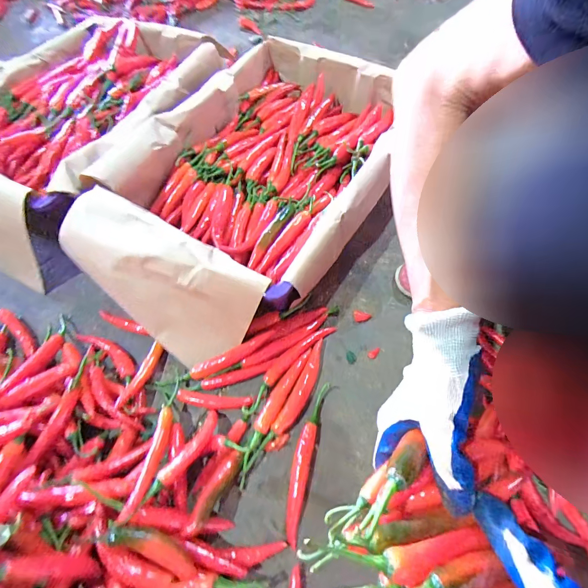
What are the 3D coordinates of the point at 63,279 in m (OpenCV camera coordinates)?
(-0.405, -0.026, 0.586)

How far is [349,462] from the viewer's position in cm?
42.4

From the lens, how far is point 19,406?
1.339 ft

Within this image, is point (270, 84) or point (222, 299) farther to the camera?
point (270, 84)

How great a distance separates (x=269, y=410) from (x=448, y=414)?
0.844 ft

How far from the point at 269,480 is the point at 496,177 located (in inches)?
15.94

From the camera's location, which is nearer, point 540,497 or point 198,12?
point 540,497

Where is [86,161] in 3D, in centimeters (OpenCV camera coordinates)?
(-31.6, -20.3, 50.9)

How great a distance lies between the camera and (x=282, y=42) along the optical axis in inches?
24.50

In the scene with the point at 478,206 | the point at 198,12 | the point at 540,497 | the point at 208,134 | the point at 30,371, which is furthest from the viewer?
the point at 198,12

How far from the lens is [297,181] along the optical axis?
58.5cm

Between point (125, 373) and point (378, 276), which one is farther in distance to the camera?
point (378, 276)

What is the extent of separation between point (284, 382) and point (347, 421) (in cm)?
9.8

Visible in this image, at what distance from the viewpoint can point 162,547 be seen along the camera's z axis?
0.34 m

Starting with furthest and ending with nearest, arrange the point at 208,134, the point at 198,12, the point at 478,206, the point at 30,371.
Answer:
the point at 198,12, the point at 208,134, the point at 30,371, the point at 478,206

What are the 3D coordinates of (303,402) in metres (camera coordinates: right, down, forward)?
(0.012, 0.148, 0.452)

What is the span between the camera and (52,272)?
58.4 centimetres

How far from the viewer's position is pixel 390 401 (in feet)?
0.95

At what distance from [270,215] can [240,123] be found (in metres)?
0.23

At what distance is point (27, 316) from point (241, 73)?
0.56 metres

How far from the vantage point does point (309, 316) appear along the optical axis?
510 millimetres

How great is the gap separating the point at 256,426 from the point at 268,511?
0.10 meters

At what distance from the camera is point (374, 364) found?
1.594ft
